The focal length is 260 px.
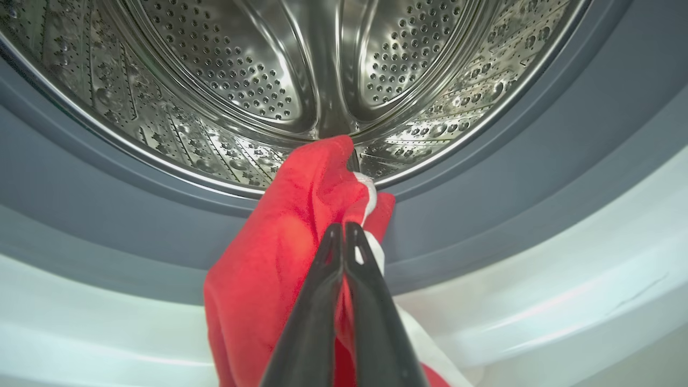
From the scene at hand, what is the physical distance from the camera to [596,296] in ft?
0.44

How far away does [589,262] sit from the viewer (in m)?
0.12

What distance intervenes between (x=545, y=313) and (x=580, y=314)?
0.062 ft

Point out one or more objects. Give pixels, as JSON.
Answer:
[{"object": "clothes", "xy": [268, 258]}, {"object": "drum", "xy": [258, 80]}, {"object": "ring", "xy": [80, 209]}]

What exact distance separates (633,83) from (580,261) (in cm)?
8.0

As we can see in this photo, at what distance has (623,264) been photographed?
0.12 m

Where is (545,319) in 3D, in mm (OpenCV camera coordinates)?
(114, 75, 144)

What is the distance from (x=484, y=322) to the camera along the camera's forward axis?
0.478 feet

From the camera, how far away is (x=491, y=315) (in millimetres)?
142

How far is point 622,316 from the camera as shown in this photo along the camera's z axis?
0.433ft

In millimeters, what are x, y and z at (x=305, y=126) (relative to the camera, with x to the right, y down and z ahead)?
(-59, -92, 412)

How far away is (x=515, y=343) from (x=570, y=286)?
1.98 inches

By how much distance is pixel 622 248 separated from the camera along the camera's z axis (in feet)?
0.38

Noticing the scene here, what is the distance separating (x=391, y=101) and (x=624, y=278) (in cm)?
33.2

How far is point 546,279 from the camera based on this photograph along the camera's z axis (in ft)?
0.42
